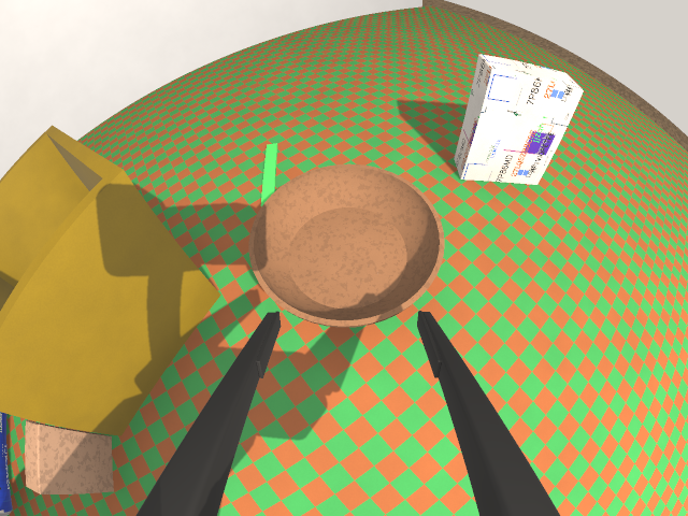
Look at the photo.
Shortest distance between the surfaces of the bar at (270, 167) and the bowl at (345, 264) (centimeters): 2.9
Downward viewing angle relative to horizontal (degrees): 59
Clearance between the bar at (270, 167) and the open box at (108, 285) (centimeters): 7.5
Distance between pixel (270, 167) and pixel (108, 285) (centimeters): 18.0
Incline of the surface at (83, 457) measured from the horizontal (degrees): 90
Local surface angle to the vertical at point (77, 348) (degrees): 0
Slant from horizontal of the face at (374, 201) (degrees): 46
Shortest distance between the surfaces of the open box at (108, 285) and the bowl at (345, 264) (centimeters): 3.2
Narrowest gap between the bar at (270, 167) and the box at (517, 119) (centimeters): 15.7
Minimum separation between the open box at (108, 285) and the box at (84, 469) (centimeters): 0.7
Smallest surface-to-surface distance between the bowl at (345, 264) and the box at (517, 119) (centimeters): 6.5
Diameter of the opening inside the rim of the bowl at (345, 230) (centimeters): 11.2
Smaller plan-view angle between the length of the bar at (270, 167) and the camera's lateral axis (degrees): 84
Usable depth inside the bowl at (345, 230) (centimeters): 2.5
